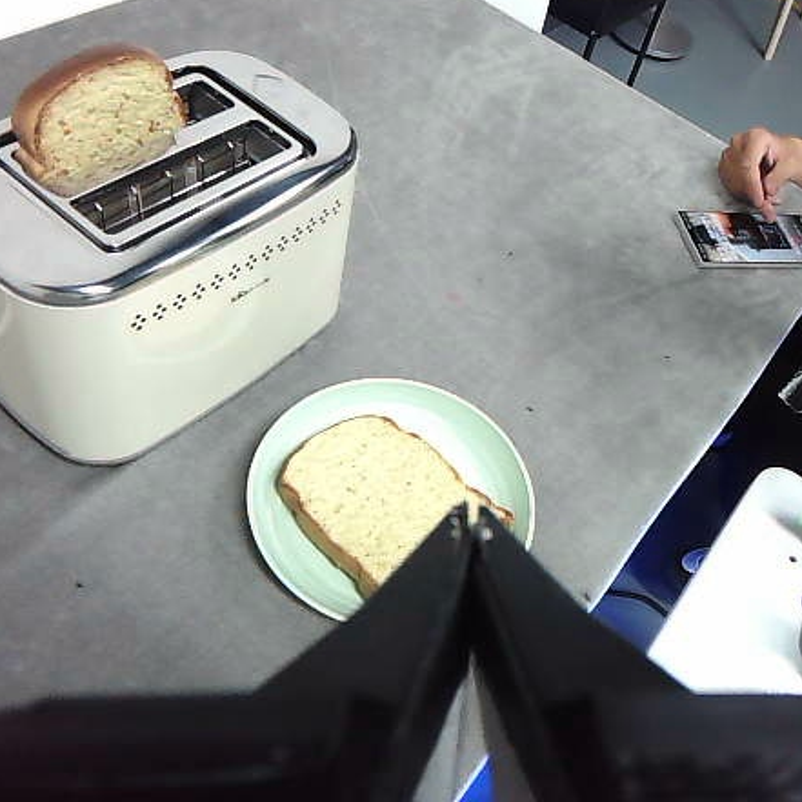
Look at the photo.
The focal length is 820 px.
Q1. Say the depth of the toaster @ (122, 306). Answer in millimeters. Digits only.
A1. 447

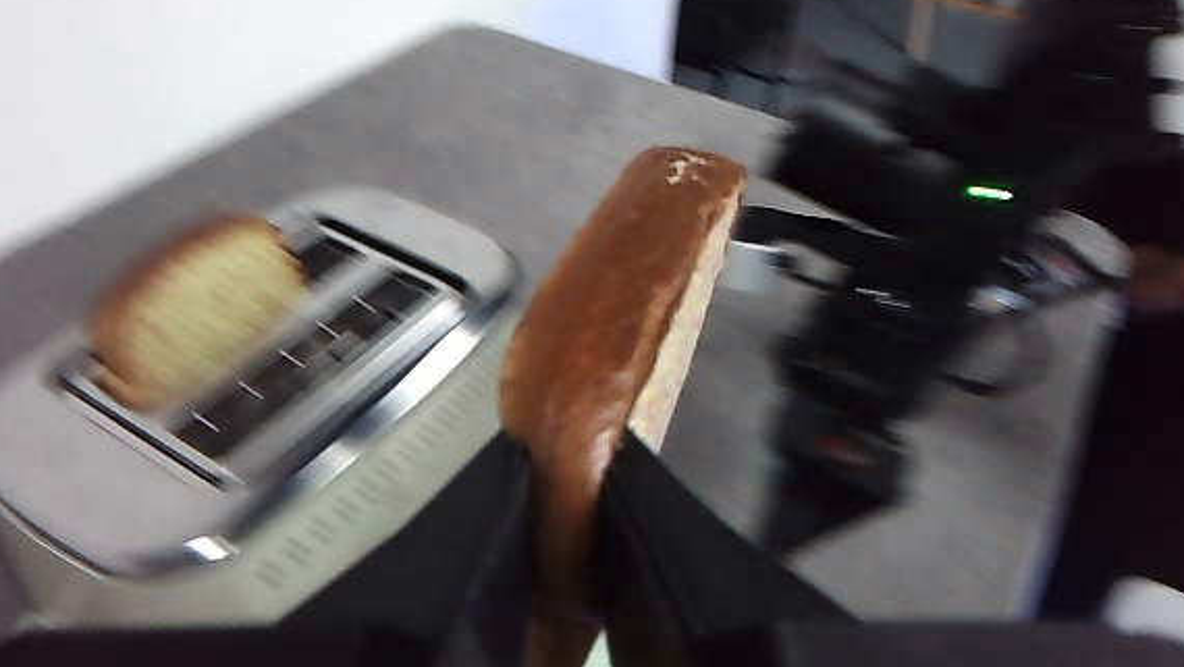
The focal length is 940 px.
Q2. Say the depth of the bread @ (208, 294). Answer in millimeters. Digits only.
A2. 441

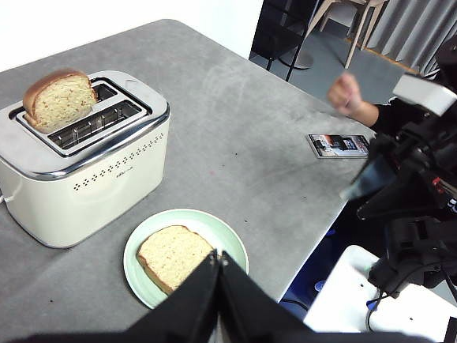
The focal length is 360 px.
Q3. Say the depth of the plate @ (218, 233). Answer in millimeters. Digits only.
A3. 643

